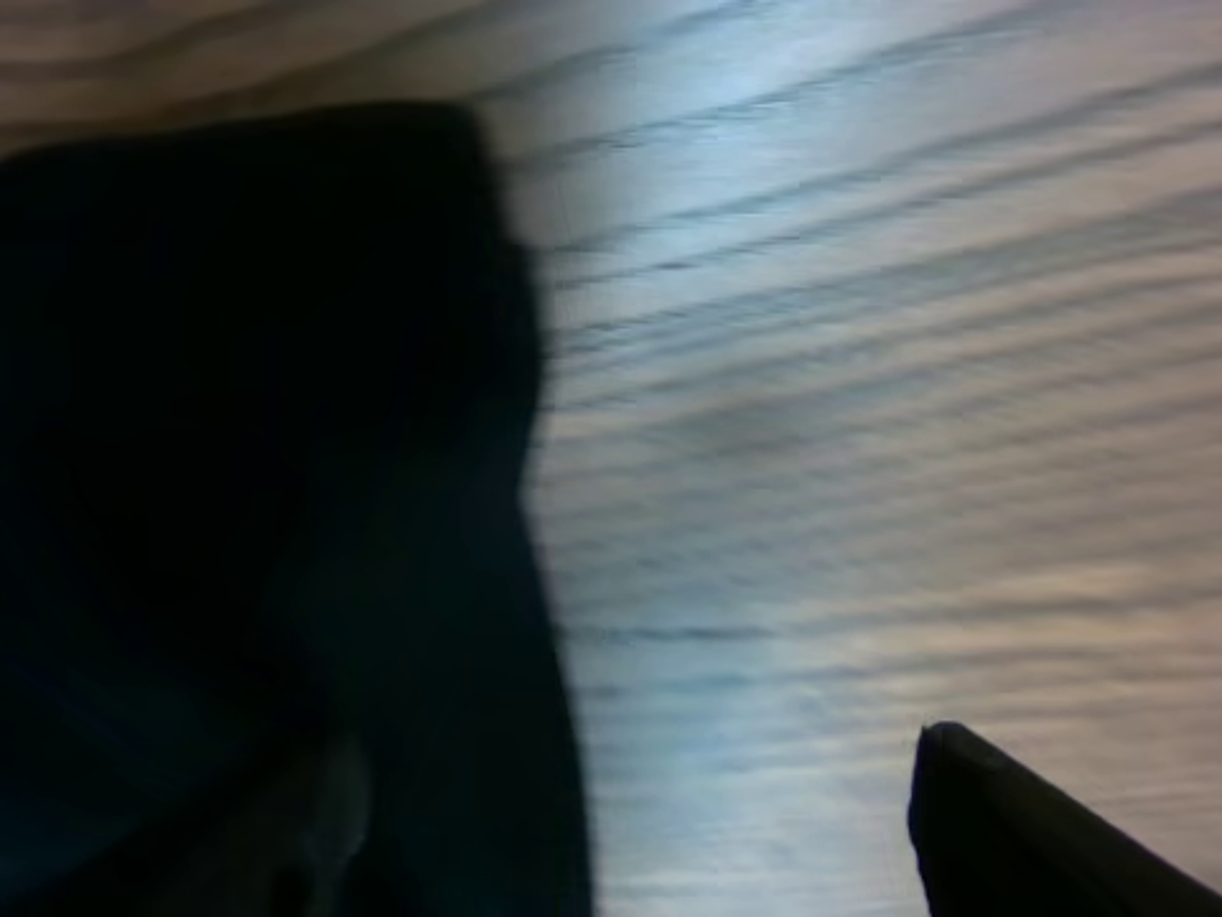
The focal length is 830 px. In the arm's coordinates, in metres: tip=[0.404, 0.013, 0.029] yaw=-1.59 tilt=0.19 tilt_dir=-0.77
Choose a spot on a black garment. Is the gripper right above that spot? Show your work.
Black garment: at (182, 342)
Going straight down, the gripper lands at: (601, 604)
Offset right in the picture ≈ -0.055 m
Offset up in the picture ≈ 0.042 m
Picture right, in the arm's axes = (cos(yaw), sin(yaw)) = (cos(-1.59), sin(-1.59)) = (-0.019, -1.000)
Picture up, in the arm's axes = (-sin(yaw), cos(yaw)) = (1.000, -0.019)
Move = offset right × picture right + offset up × picture up = -0.055 × (-0.019, -1.000) + 0.042 × (1.000, -0.019) = (0.043, 0.054) m
New position = tip + move = (0.404, 0.013) + (0.043, 0.054) = (0.447, 0.067) m
Length of the move = √(0.043² + 0.054²) = 0.069 m
Lined up (within 0.02 m)? 0.069 ≥ 0.02, so no
